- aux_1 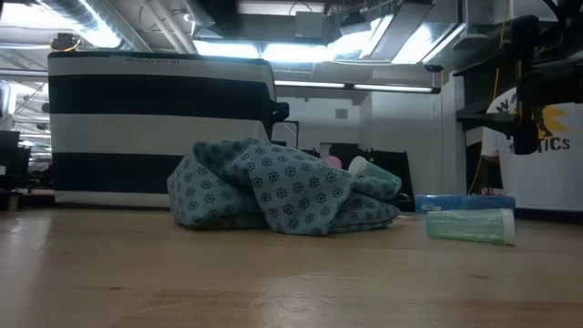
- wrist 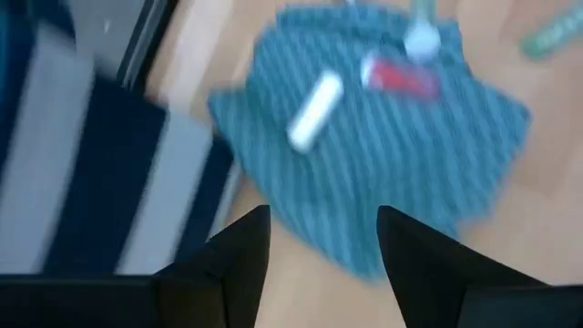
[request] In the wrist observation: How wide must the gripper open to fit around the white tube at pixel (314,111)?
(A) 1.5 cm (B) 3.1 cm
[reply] (B)
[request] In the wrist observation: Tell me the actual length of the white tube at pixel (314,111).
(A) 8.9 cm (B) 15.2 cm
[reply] (A)
